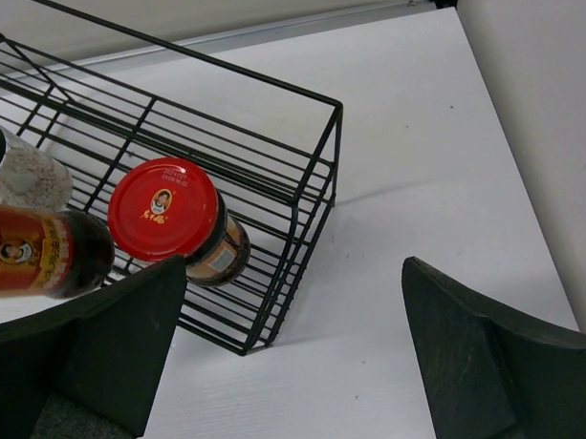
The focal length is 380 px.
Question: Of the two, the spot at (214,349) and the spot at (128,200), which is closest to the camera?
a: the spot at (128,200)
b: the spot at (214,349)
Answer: a: the spot at (128,200)

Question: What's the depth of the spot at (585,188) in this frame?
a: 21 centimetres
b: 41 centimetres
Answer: b: 41 centimetres

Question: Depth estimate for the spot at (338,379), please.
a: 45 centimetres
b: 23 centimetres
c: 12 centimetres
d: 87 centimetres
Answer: a: 45 centimetres

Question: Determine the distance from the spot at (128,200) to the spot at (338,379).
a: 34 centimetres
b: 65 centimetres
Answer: a: 34 centimetres

